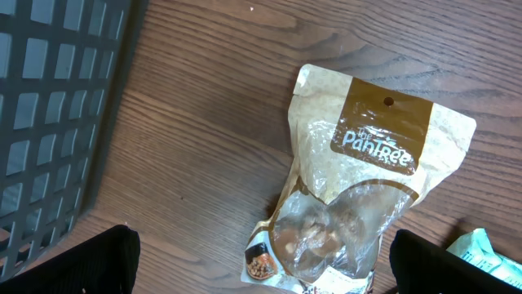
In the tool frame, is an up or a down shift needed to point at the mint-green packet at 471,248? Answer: Down.
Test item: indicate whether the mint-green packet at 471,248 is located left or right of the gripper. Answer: Right.
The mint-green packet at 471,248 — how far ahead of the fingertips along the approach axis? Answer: 9.4 cm.
